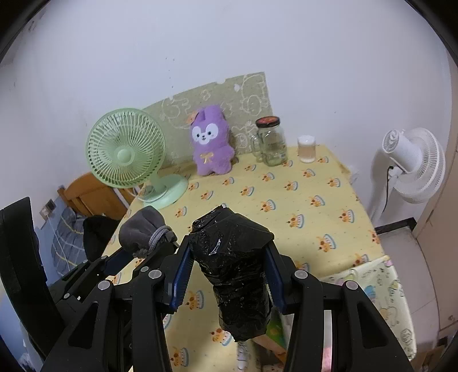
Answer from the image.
Prompt: Could you tell me the width of the purple plush (cm)?
Response: 11.0

Prompt: How far away from the viewer does the purple plush sit (cm)?
Response: 52.6

